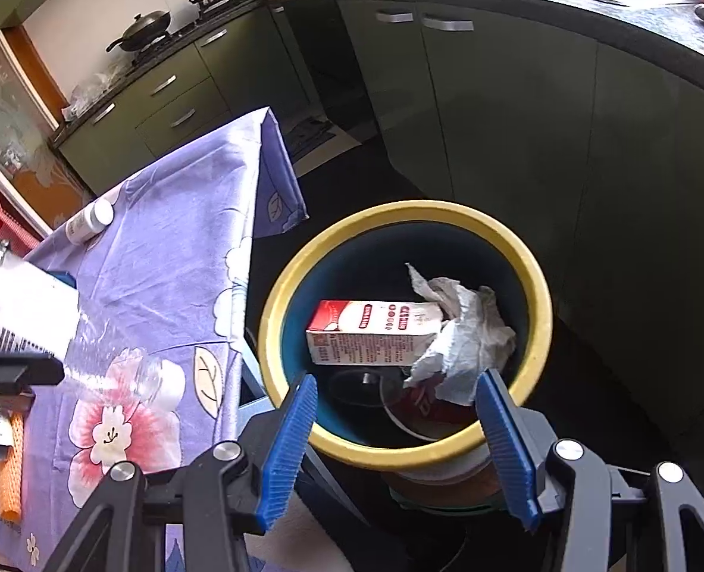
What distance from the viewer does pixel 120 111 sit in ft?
4.649

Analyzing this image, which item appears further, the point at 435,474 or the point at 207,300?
the point at 435,474

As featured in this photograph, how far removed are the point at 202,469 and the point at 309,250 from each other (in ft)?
0.920

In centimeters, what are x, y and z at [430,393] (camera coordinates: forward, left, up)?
(36.3, -8.0, -11.1)

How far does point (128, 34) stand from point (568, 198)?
207.2cm

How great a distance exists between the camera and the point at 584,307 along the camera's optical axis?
65.7 cm

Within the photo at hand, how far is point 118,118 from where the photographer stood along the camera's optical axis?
1.434m

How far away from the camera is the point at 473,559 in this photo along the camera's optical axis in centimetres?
58.9

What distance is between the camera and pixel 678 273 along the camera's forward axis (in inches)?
14.17

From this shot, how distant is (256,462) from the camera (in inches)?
3.07

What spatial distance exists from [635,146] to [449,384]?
14.92 inches

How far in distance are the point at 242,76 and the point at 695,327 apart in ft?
6.548

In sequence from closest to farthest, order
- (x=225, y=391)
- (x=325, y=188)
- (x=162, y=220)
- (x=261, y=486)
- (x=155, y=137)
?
(x=261, y=486)
(x=225, y=391)
(x=162, y=220)
(x=325, y=188)
(x=155, y=137)

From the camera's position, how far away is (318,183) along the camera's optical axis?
1.505 meters

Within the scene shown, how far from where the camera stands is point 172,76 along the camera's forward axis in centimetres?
143.8

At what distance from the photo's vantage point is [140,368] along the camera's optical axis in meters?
0.273

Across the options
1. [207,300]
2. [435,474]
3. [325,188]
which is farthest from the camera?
[325,188]

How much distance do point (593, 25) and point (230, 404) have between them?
0.521m

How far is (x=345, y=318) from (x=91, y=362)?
0.272 meters

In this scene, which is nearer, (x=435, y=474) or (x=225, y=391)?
(x=225, y=391)

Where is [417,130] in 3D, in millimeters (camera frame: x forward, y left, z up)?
(929, -171, 426)

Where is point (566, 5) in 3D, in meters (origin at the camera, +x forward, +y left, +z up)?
(0.283, -0.243, 0.342)
